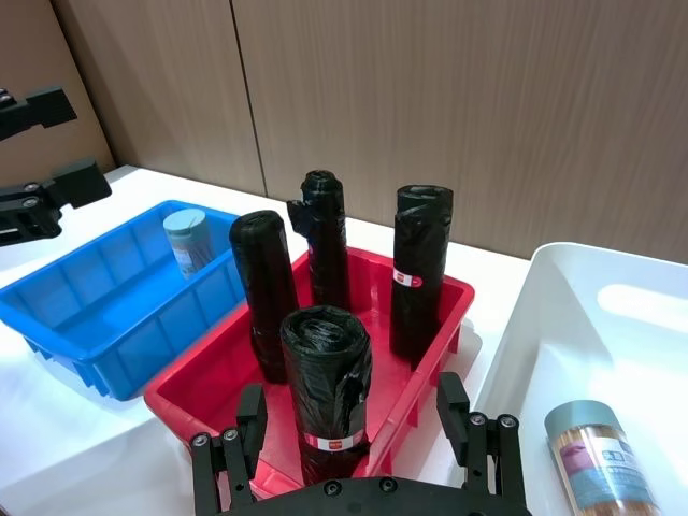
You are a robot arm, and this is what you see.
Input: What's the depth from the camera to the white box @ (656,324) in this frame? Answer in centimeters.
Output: Maybe 35.0 centimeters.
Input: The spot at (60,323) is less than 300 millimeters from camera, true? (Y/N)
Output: N
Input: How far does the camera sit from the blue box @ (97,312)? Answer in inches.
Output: Looks like 19.4 inches.
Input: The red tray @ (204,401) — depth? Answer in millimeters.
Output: About 357 millimeters from the camera.
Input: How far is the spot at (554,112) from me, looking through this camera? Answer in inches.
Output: I'd say 17.0 inches.
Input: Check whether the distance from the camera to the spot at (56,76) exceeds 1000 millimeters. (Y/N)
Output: N
